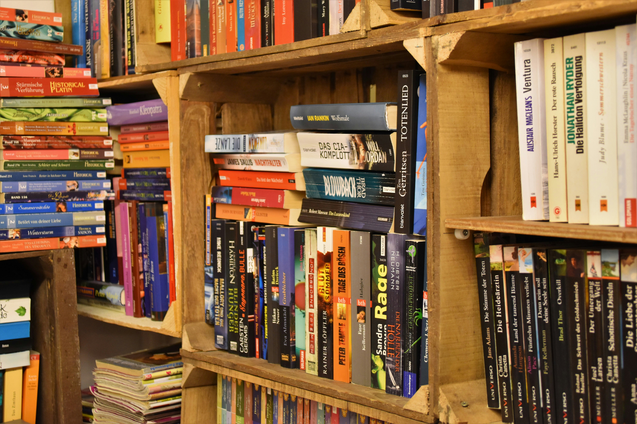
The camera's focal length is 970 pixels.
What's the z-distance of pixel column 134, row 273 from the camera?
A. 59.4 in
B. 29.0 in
A
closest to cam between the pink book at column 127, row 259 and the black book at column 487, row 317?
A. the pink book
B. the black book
B
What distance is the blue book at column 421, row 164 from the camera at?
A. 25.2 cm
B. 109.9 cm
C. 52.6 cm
B
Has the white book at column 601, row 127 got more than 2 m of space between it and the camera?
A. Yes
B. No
B
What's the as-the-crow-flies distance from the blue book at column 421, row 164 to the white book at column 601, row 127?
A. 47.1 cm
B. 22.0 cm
B
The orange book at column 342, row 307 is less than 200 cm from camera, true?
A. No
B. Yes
B
